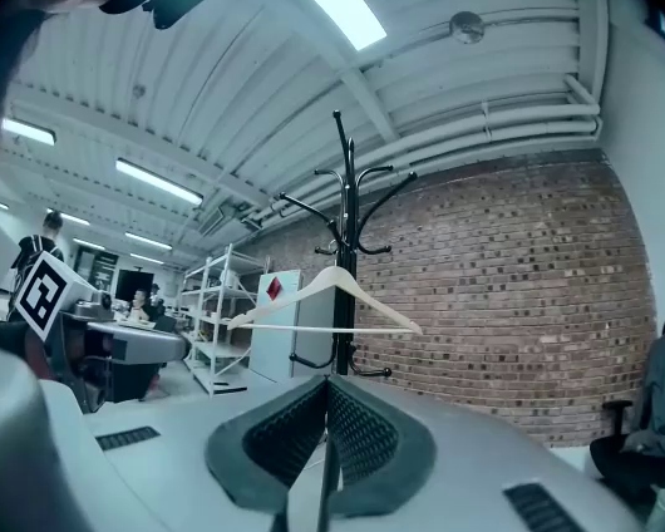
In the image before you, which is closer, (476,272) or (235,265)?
(476,272)

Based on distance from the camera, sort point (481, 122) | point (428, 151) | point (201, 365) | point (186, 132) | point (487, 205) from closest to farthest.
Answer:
1. point (481, 122)
2. point (487, 205)
3. point (428, 151)
4. point (186, 132)
5. point (201, 365)

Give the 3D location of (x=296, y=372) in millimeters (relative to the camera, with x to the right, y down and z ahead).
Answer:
(-255, 757, 1230)

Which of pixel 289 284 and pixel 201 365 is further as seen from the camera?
pixel 201 365

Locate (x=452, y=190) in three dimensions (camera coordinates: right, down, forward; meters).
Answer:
(1.019, -0.655, 1.415)

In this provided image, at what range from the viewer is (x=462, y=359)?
105.5 centimetres

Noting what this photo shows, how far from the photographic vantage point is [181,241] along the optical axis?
393.9cm

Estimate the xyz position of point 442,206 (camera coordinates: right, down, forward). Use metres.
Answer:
(0.917, -0.505, 1.436)

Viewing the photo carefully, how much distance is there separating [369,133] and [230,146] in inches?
60.24

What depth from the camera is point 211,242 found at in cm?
382.0

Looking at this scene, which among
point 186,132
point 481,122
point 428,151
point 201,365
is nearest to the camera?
point 481,122

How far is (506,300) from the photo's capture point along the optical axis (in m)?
0.990

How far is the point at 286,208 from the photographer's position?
2.363 metres

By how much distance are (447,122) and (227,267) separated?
272.5 centimetres

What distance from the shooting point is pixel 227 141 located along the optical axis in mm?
1755

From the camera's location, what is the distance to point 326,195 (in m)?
2.049

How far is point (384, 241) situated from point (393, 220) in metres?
0.220

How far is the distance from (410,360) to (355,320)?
1.883 feet

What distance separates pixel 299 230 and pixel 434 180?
65.99 inches

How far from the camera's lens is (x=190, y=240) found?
3785 millimetres

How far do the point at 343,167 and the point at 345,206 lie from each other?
1578mm

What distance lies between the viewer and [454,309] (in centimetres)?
118.5

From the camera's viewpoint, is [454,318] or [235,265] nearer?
[454,318]
